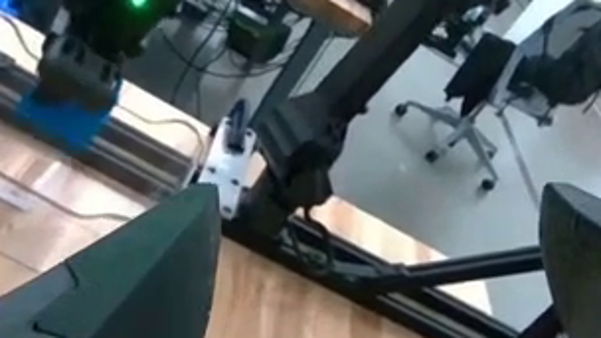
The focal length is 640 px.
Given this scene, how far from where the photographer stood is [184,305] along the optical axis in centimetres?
8.9

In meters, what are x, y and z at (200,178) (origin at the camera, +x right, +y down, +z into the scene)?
(-0.112, 0.010, 0.735)

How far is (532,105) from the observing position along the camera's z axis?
10.335ft

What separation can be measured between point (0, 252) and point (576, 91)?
2.856 metres

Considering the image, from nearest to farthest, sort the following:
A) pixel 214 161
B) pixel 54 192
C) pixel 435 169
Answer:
pixel 54 192, pixel 214 161, pixel 435 169

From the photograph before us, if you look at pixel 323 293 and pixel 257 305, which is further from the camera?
pixel 323 293

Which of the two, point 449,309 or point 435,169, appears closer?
point 449,309

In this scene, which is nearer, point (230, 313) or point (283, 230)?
point (230, 313)

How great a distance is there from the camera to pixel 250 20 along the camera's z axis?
2.872m

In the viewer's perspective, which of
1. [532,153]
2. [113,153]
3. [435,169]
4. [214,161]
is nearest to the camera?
[113,153]

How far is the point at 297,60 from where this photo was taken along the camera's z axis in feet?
5.690

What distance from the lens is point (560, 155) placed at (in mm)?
4394

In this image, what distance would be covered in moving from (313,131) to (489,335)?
0.361 metres

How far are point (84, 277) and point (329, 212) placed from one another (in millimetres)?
774

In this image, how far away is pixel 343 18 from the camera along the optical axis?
5.335ft

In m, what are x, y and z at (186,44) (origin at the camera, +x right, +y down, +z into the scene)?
(-0.483, -0.533, 2.715)

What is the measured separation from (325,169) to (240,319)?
175mm

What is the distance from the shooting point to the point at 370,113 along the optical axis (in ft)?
11.161

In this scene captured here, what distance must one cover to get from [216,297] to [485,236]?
101.63 inches

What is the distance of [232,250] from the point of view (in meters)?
0.705

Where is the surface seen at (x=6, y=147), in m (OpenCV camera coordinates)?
(-0.288, -0.023, 0.640)

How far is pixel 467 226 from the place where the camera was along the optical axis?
3.024 m

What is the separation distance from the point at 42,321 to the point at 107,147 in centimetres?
66.5
